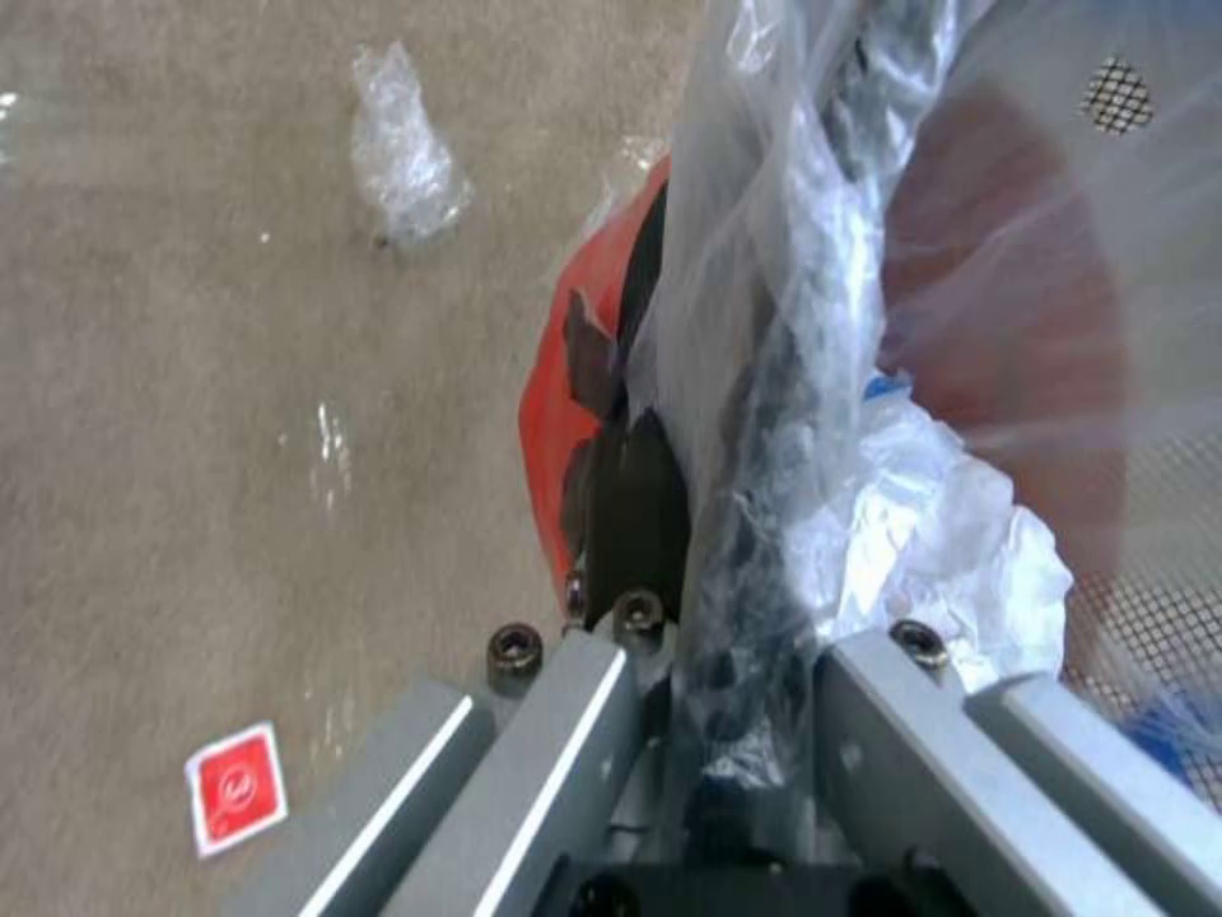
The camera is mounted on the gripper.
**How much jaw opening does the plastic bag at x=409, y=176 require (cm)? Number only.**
5.8

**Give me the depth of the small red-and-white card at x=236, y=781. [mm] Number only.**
401

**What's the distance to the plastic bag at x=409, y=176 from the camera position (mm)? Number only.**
437

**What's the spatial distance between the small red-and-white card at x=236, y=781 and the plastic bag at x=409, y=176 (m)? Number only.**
0.325

